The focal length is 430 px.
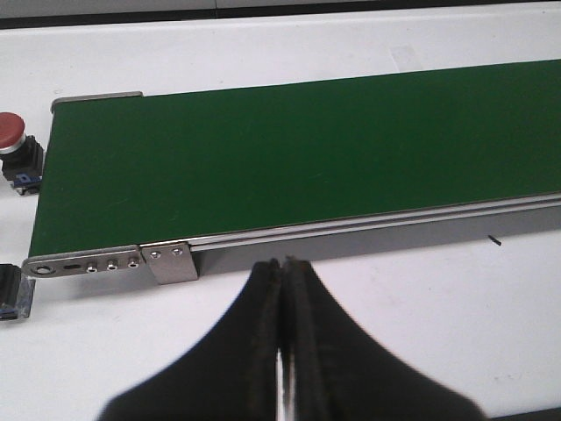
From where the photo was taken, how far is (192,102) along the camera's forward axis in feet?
1.279

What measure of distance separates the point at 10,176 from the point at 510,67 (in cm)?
48.1

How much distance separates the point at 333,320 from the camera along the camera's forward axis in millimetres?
86

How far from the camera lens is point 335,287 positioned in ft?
1.227

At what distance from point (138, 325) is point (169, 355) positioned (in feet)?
0.118

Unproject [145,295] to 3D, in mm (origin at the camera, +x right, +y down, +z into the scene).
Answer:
(-114, 88, 363)

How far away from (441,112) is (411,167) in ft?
0.241

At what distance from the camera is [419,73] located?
0.420m

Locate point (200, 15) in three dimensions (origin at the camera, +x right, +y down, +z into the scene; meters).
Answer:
(-0.108, -0.234, 0.577)

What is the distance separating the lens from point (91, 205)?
0.327 metres

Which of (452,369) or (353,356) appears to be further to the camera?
(452,369)

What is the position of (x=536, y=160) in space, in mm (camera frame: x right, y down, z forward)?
(215, -25, 365)

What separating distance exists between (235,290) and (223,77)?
26.3cm

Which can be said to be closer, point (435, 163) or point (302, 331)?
point (302, 331)

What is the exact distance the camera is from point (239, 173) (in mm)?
348

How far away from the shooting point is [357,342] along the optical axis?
3.05 inches

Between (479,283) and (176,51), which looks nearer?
(479,283)

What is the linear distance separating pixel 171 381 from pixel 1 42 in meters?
0.609

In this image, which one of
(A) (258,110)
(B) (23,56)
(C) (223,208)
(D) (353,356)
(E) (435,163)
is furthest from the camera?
(B) (23,56)

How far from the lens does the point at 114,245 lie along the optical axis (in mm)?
310

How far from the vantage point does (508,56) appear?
1.802ft

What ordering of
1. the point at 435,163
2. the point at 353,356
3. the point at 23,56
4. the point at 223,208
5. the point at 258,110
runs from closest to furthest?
1. the point at 353,356
2. the point at 223,208
3. the point at 435,163
4. the point at 258,110
5. the point at 23,56

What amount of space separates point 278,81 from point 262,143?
171 mm
